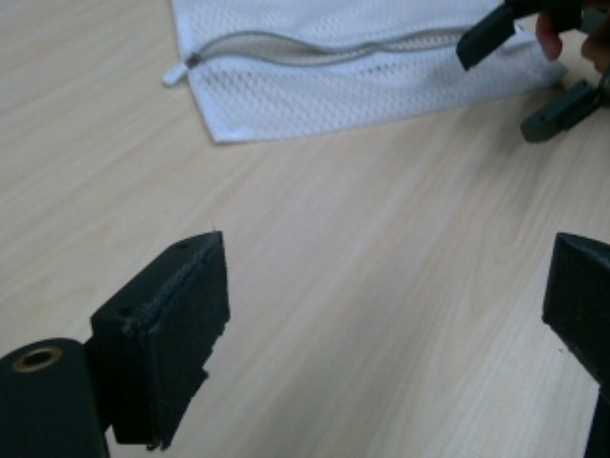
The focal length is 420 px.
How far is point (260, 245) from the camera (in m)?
0.225
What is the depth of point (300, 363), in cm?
19.5
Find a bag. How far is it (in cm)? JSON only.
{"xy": [328, 65], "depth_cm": 30.9}
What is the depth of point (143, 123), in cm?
26.1
